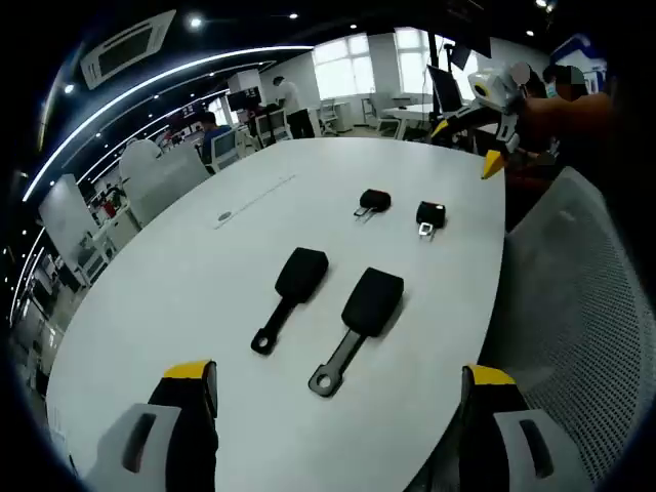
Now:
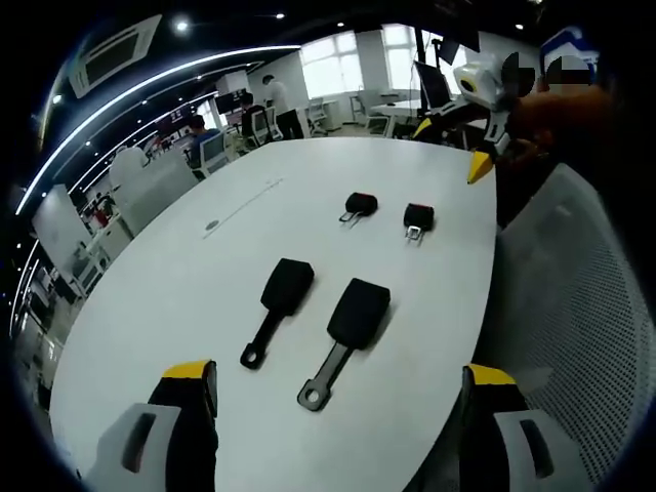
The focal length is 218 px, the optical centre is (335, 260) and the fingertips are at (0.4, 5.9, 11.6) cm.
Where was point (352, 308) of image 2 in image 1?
[366, 296]
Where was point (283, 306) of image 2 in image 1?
[296, 295]
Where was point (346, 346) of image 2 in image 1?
[359, 334]
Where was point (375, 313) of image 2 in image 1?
[389, 301]
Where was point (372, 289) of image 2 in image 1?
[387, 278]
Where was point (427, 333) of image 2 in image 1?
[439, 324]
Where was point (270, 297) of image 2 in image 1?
[283, 285]
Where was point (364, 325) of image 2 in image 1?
[378, 313]
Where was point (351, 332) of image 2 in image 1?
[364, 320]
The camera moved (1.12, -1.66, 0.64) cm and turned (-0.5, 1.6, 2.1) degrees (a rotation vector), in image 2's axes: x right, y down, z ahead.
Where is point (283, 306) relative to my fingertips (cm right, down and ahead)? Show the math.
In image 1: (296, 295)
Lens distortion: too large to triangulate
Depth by eye ≈ 25.9 cm
Right of the camera ≈ -6.5 cm
Down from the camera ≈ 5.7 cm
From the fingertips = (right, down, depth) - fingertips = (-6.5, 5.7, 25.9) - (0.4, 5.9, 11.6) = (-6.9, -0.2, 14.3) cm
Would closing now pinch that exact spot? no
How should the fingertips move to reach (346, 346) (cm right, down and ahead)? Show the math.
In image 1: (359, 334)
Lens distortion: too large to triangulate
Depth by eye ≈ 22.2 cm
Right of the camera ≈ 1.2 cm
Down from the camera ≈ 9.3 cm
From the fingertips = (right, down, depth) - fingertips = (1.2, 9.3, 22.2) - (0.4, 5.9, 11.6) = (0.8, 3.4, 10.6) cm
Would closing now pinch that exact spot? no
